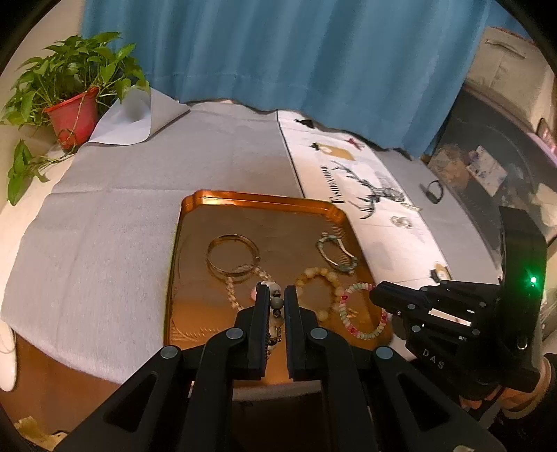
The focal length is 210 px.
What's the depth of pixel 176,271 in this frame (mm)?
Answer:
224 millimeters.
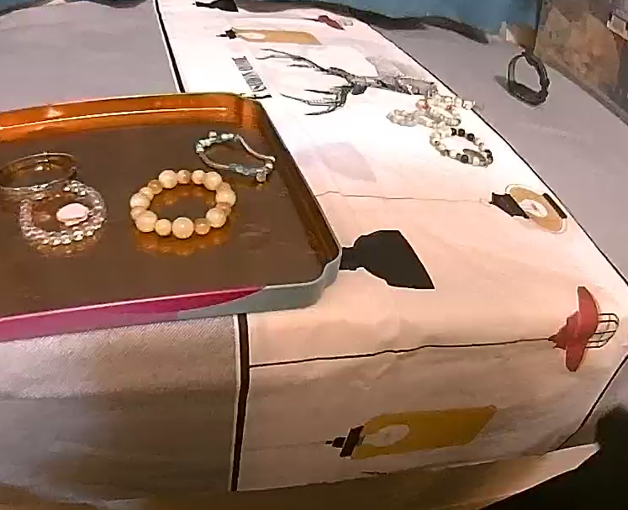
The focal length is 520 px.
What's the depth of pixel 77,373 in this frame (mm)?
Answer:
242 millimeters.
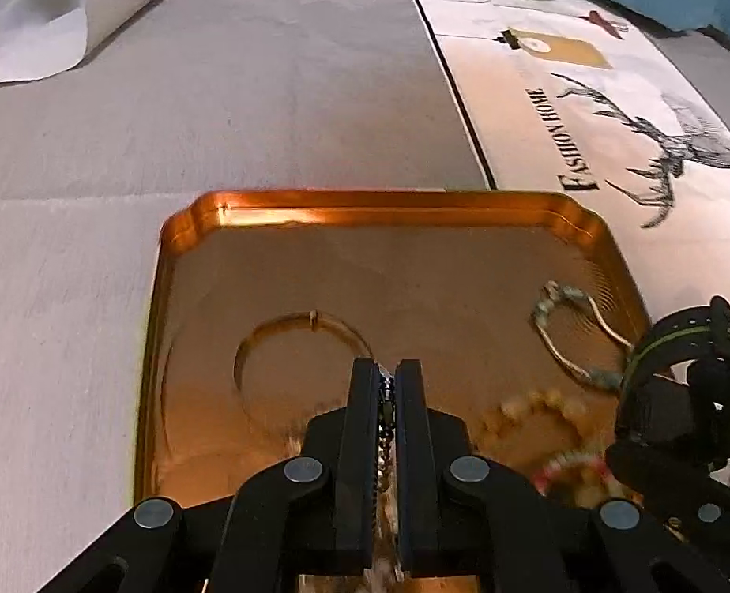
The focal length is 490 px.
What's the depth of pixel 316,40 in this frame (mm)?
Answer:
384 millimeters.
